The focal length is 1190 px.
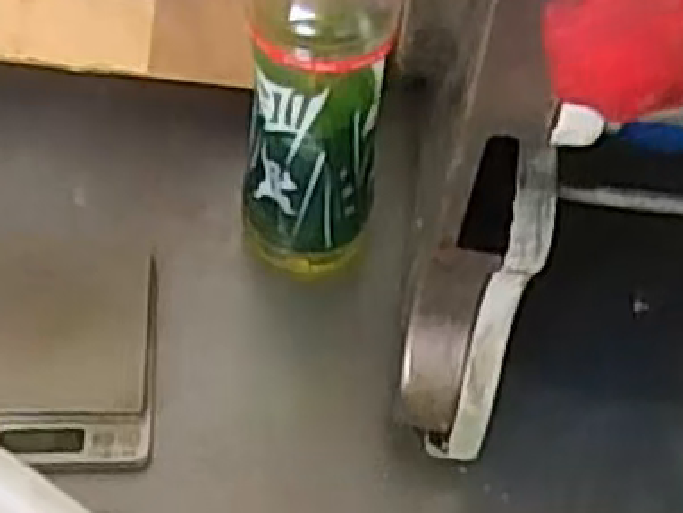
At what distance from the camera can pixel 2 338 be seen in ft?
1.99

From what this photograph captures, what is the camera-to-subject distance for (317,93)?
0.55 meters

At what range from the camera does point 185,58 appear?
688 millimetres

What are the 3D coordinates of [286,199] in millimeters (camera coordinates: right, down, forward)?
(-28, -29, 611)

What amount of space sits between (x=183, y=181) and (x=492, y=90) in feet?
1.14

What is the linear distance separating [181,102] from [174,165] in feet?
0.18

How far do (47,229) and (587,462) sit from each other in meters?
0.32

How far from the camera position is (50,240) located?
648 mm

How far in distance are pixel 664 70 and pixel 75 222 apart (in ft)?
1.38

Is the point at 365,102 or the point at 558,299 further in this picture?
the point at 558,299

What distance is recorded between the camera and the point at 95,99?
74.0 centimetres

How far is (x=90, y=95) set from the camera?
29.21 inches

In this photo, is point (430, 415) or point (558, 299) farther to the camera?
point (558, 299)

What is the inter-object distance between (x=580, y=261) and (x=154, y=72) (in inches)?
10.39

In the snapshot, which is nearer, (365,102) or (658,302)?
(365,102)

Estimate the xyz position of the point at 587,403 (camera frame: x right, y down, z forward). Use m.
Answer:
(0.126, 0.076, 0.616)

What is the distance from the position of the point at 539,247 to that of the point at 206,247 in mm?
259

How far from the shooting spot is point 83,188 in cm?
68.2

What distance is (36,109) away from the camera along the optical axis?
73.2 cm

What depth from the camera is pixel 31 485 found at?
0.45 m

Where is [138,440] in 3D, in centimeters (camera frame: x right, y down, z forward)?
(-9.9, 9.0, 57.0)
